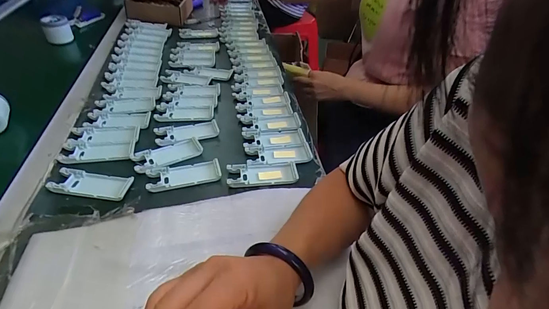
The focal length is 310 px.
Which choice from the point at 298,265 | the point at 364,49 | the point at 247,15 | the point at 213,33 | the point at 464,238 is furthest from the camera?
the point at 247,15

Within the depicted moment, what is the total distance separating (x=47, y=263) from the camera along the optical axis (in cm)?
34.1

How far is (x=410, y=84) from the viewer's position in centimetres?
71.0

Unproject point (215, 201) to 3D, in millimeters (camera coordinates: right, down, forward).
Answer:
(-78, 62, 413)

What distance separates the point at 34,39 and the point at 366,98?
4.143ft

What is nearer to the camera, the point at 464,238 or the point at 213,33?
the point at 464,238

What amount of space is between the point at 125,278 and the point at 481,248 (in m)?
0.329

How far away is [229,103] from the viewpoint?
2.032 feet

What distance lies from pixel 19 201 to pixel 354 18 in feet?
8.668

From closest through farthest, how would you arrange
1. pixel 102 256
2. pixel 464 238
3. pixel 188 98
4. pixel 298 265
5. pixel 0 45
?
1. pixel 464 238
2. pixel 298 265
3. pixel 102 256
4. pixel 188 98
5. pixel 0 45

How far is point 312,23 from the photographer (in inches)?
66.52

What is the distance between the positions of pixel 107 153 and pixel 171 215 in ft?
0.589

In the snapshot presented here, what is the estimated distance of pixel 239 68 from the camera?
28.02 inches

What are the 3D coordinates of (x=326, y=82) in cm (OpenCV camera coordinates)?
(12.0, -16.7, 72.0)

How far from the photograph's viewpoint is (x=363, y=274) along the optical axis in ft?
0.915

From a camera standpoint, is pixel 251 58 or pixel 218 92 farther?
pixel 251 58

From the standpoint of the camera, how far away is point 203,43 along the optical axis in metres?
0.808

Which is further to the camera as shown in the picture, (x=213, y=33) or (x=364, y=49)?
(x=213, y=33)

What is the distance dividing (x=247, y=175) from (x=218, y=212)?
0.088 meters

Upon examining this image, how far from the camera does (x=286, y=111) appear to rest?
0.590 metres

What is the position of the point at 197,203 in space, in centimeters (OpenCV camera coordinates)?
(-10.1, 6.5, 40.7)

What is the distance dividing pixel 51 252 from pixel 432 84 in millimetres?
770

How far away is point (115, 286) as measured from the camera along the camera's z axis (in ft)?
1.069
